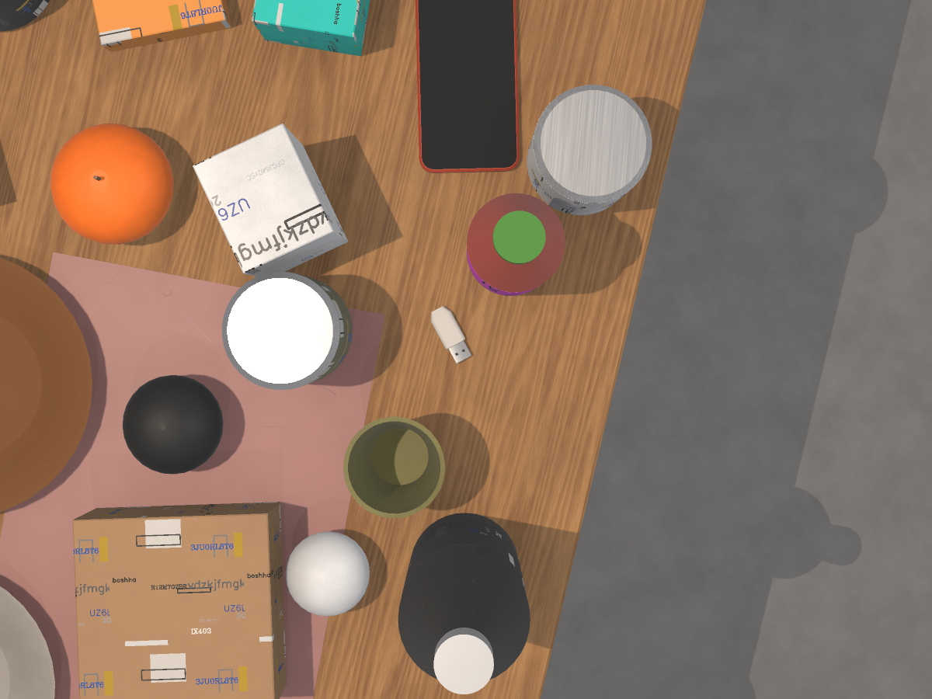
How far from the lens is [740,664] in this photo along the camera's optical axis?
1.954 m

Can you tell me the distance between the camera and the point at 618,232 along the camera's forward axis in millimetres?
1047

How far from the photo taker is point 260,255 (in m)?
0.929

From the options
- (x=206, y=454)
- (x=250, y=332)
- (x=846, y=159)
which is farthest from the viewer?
(x=846, y=159)

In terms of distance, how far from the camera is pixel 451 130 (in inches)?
40.84

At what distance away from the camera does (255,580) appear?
984 mm

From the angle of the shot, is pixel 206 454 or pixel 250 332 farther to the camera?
pixel 206 454

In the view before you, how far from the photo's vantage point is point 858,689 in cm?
195.4

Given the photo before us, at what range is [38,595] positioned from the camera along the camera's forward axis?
1050mm

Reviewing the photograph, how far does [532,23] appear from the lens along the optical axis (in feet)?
3.426

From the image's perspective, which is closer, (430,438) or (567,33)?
(430,438)

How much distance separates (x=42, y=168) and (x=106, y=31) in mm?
107

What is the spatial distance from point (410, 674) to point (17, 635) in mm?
272

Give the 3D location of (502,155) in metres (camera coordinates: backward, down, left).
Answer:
(-1.038, -0.133, -0.025)

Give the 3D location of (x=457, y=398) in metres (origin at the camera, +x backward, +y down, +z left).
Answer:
(-1.049, 0.034, 0.006)

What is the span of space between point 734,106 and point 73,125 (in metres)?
1.101

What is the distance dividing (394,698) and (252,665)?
118 mm
